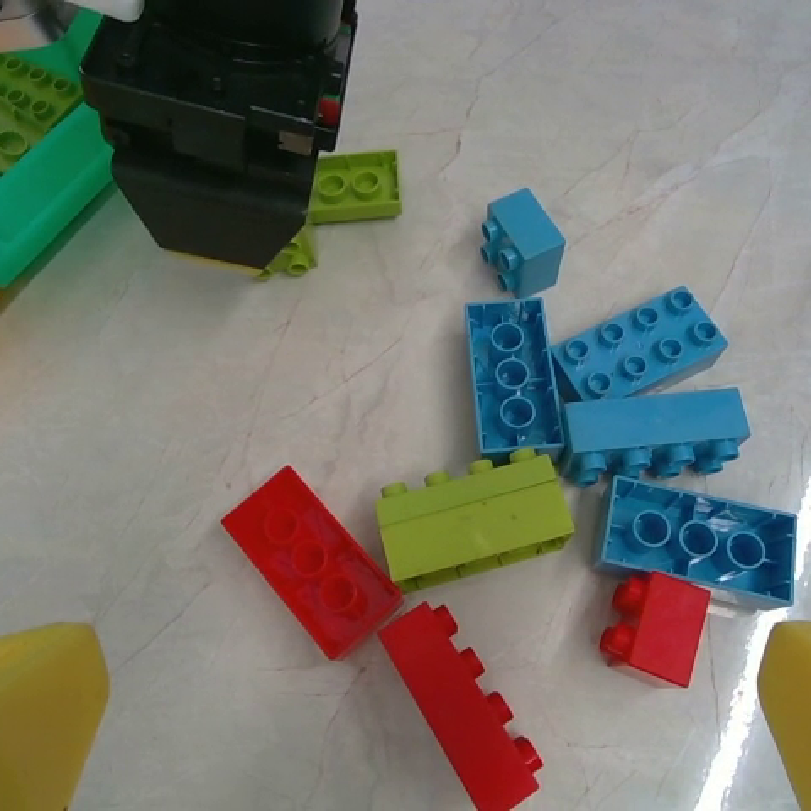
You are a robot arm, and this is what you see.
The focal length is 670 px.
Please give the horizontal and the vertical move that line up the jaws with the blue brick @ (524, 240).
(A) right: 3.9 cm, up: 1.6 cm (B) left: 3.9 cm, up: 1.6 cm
A
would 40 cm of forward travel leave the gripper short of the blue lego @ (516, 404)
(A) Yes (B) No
B
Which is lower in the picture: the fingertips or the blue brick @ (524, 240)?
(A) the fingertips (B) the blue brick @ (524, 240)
A
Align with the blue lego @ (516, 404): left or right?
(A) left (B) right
B
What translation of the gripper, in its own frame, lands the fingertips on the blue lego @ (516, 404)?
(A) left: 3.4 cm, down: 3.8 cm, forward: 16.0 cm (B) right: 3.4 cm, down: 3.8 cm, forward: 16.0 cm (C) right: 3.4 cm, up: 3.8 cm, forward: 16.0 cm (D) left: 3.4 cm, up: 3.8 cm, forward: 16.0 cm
B
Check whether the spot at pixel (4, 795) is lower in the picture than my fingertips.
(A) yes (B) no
A
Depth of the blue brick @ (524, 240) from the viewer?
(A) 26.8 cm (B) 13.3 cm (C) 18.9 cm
A
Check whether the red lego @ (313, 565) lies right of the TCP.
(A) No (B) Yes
A
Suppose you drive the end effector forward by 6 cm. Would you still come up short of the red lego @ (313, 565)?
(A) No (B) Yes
B
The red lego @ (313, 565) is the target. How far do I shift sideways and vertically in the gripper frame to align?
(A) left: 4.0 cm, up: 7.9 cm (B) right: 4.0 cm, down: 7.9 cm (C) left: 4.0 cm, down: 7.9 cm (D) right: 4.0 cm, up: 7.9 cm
C
